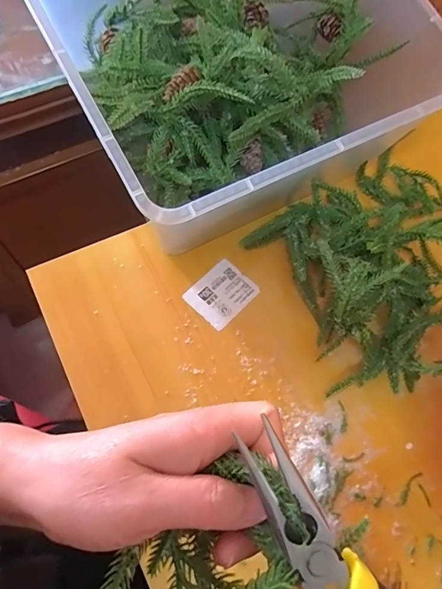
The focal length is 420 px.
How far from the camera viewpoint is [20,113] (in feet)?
1.539

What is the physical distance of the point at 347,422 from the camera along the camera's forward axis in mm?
350

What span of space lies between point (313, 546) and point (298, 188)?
0.342 metres

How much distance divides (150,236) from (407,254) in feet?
0.829

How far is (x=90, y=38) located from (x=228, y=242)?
0.239m

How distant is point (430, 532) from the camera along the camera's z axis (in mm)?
322

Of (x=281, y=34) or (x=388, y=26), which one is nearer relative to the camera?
(x=388, y=26)

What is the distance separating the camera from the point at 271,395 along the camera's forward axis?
35.8 cm

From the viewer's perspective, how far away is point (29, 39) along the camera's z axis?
470 millimetres

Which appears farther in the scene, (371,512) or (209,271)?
(209,271)

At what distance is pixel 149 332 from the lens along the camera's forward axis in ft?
1.227

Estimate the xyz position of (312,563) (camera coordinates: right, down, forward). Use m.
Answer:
(0.035, 0.102, 0.160)

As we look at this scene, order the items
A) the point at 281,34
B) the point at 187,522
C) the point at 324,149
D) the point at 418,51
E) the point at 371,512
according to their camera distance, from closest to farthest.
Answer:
the point at 187,522
the point at 324,149
the point at 371,512
the point at 418,51
the point at 281,34

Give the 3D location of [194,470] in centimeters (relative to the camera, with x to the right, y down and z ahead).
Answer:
(-1.1, 7.2, 17.1)

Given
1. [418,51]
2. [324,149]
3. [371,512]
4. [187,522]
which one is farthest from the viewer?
[418,51]

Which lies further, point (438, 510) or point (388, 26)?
point (388, 26)

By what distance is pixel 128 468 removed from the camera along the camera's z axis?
0.163m

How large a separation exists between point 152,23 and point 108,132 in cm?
17.1

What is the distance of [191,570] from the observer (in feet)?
0.602

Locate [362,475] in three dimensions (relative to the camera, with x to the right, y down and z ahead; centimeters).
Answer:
(11.3, 14.4, 33.5)

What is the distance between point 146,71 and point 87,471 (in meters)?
0.334

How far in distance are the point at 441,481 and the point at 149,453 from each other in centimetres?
28.1

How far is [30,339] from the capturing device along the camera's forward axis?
2.911 feet
